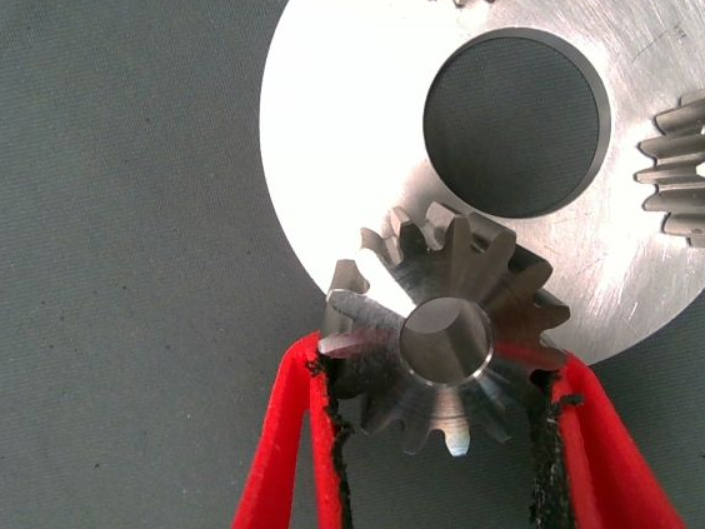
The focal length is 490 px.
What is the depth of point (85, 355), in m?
0.136
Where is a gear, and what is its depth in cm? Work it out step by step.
Location: (438, 315)
Edge pixels: (335, 274), (533, 384)
Span in pixels = √((533 - 335)² + (384 - 274)²) = 227 px
True span ≈ 3.8 cm
Distance = focal length × true span / span in pixels = 490 × 3.8 / 227 = 8.2 cm
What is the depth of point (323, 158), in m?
0.131
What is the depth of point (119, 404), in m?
0.137
